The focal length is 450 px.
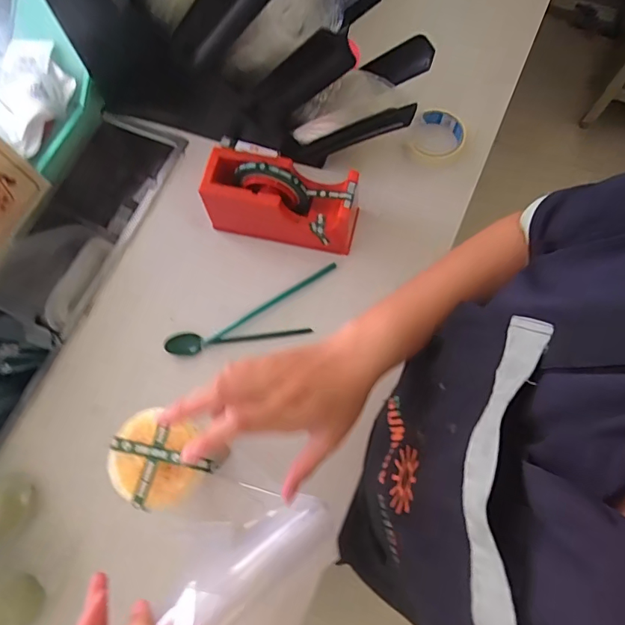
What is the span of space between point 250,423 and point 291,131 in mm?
471

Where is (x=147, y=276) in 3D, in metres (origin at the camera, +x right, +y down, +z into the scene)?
(-0.239, -0.053, 0.655)

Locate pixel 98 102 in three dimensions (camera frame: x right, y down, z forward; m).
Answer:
(-0.342, -0.335, 0.722)

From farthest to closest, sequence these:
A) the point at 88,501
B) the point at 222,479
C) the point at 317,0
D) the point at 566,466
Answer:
the point at 88,501 > the point at 317,0 > the point at 222,479 > the point at 566,466

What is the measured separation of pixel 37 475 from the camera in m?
0.57

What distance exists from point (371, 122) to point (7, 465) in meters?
0.63

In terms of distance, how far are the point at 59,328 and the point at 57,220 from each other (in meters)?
0.18

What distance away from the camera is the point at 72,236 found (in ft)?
2.26

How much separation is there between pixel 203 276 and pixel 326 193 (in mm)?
223

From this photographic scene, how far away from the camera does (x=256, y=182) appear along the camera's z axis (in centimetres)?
57.5

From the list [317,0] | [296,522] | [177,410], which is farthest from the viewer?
[317,0]

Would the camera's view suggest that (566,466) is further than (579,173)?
No

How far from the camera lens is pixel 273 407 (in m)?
0.32

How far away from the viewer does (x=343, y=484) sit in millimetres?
540

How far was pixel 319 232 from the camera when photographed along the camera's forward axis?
0.60m

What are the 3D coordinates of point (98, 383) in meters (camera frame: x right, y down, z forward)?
(-0.299, 0.099, 0.631)

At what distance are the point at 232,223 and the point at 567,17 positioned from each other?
186.8cm

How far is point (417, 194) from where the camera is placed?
2.301ft

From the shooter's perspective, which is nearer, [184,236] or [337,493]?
[337,493]

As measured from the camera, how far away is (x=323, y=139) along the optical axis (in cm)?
62.3

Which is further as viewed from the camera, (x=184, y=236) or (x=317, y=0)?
(x=184, y=236)

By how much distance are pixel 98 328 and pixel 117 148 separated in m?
0.39

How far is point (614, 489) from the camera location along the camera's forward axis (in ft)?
0.67
